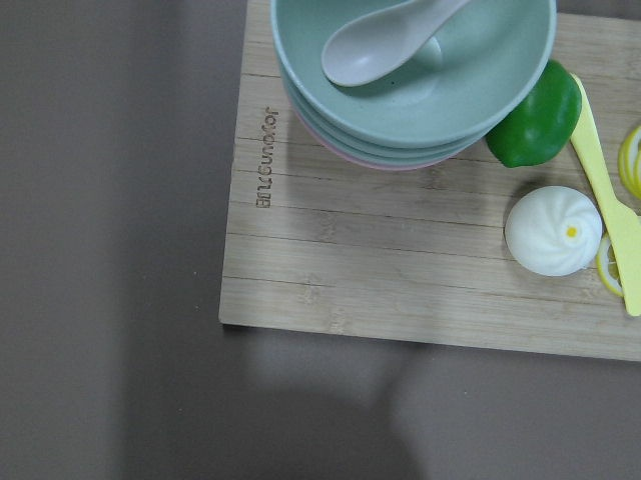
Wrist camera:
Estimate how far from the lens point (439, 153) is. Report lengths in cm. 23.9 cm
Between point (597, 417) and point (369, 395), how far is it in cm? 16.8 cm
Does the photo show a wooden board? Yes
